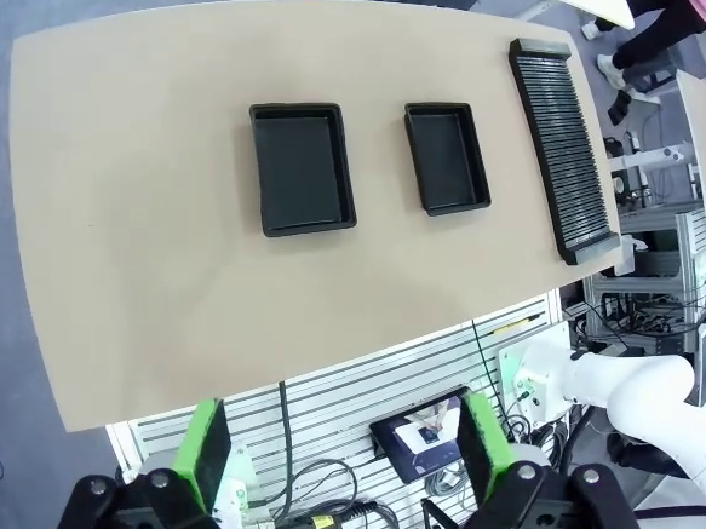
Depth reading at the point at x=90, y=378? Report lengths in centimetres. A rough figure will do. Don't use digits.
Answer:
Fifty-one centimetres
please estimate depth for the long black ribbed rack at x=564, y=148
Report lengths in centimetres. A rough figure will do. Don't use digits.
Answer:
Eighty-four centimetres
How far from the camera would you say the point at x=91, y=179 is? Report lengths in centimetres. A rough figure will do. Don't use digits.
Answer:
Fifty-two centimetres
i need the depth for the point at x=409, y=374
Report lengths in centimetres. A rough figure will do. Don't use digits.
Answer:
Eighty-six centimetres
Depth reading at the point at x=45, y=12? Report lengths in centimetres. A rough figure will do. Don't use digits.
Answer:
One hundred twelve centimetres
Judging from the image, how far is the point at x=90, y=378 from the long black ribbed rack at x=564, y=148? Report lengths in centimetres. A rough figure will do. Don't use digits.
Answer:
Ninety-seven centimetres
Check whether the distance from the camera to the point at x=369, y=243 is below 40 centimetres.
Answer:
No
